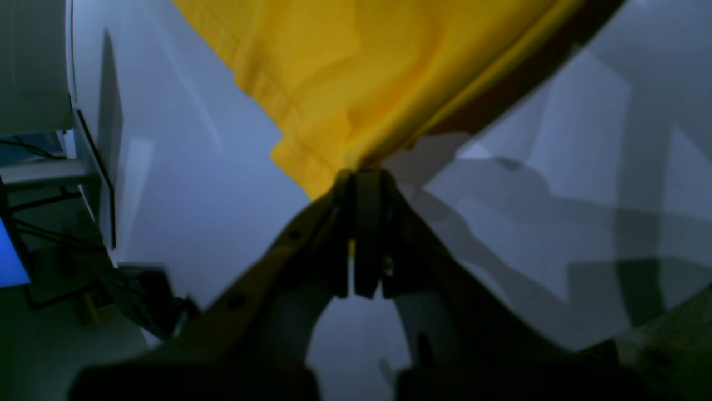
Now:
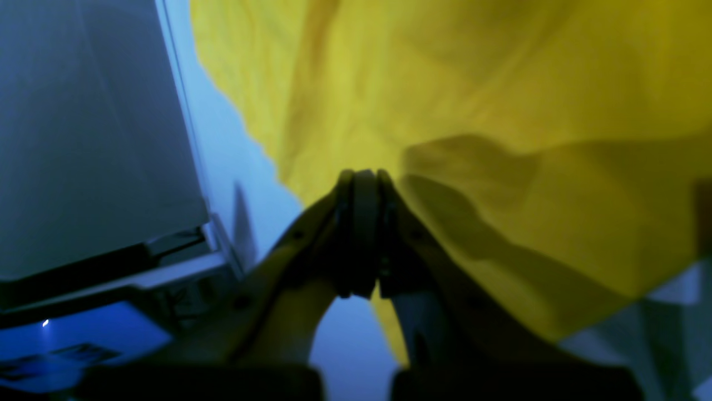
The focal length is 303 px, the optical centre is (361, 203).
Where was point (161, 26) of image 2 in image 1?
out of view
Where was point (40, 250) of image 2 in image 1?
out of view
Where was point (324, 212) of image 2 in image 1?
on the gripper
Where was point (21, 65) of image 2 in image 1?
out of view
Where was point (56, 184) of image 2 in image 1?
out of view
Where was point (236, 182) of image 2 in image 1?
[100, 39]
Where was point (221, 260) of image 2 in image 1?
[82, 170]
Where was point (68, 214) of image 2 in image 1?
out of view
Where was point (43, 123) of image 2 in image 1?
out of view
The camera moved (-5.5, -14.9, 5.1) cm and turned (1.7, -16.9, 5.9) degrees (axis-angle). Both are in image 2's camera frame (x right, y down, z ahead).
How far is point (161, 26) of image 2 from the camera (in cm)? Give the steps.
In image 1: out of view, so can't triangulate
Depth by eye ≈ 50.3 cm
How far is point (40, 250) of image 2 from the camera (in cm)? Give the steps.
In image 1: out of view, so can't triangulate
Depth by eye ≈ 63.7 cm
